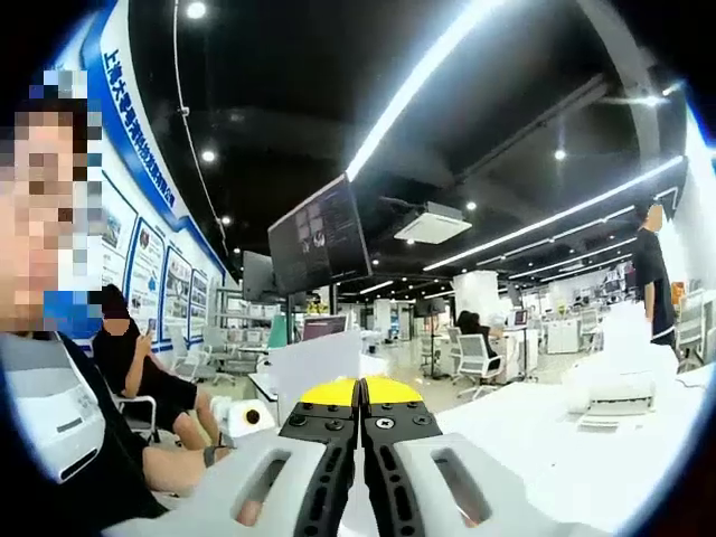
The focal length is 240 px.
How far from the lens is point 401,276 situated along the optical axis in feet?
17.89

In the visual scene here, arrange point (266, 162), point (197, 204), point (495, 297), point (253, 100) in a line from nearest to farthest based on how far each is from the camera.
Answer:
point (253, 100) < point (266, 162) < point (197, 204) < point (495, 297)

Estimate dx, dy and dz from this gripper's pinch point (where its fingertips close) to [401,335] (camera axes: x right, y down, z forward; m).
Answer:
(0.986, 1.446, 5.267)

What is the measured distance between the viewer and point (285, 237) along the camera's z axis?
1.03 metres

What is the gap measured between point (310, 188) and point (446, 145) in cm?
184.4

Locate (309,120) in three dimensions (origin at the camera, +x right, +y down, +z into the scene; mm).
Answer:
(-494, -1509, 1959)

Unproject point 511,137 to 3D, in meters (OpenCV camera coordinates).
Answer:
(1.692, -1.494, 1.883)

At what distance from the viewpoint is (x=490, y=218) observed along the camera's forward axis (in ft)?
11.77

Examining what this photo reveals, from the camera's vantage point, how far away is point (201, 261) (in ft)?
11.18

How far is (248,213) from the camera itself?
3.56 meters

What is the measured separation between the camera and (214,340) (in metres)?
3.66

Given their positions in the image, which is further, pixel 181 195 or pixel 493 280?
pixel 493 280

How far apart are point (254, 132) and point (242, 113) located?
0.29 metres

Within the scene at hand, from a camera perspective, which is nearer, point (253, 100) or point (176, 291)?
point (253, 100)

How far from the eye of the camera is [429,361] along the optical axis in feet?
15.42

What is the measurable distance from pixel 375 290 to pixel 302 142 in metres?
3.98

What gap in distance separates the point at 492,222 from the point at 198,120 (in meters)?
4.59

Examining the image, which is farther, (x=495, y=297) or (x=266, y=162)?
(x=495, y=297)

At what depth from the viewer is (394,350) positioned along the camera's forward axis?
5314 mm

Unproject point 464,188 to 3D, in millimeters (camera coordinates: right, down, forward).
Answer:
(1479, -1165, 2915)

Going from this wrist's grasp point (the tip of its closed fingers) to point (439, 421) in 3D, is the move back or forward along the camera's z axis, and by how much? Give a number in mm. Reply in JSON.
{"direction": "forward", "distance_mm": 520}

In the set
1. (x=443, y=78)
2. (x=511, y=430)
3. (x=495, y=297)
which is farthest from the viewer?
(x=495, y=297)

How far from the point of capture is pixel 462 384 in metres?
3.34

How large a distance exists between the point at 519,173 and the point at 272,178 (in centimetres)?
331.8

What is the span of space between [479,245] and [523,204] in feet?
4.85

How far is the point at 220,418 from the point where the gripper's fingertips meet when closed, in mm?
266

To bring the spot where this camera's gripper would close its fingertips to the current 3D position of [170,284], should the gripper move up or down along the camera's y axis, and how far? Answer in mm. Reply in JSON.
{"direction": "down", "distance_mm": 99}
